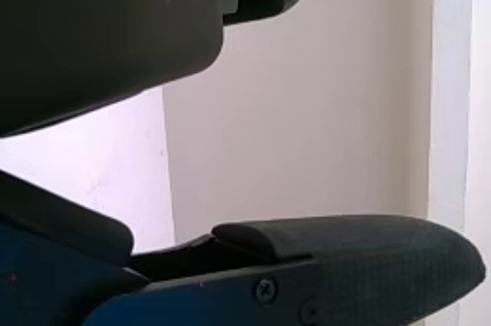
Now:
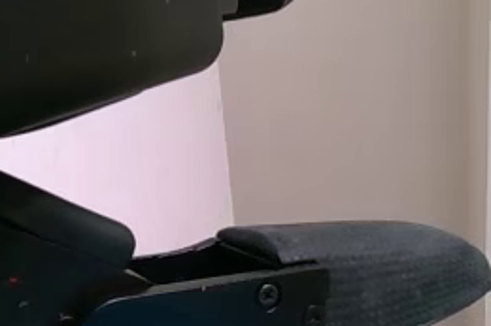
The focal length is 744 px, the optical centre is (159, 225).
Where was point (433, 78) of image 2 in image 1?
[389, 9]
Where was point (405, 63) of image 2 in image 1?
out of view
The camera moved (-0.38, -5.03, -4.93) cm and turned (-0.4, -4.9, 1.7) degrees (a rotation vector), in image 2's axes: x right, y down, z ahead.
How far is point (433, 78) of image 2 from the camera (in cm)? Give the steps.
Match in image 1: (389, 9)
Lens distortion: small
Corrected for the turn = (389, 9) rotated by (0.4, 4.9, -1.7) degrees = (454, -11)
Shift in y = -11 - 78 = -89 px
Pixels from centre = -11 - 225 = -236 px
Depth = (focal length × move down - pixels from centre × move ahead) / shift = (744 × (-5.03) - (-236) × (-4.93)) / (-89) = (-3742.32 - 1163.48) / (-89) = -4905.8 / (-89) = 55.1 cm
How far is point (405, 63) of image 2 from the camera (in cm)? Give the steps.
Match in image 1: out of view, so can't triangulate
Depth ≈ 54.8 cm
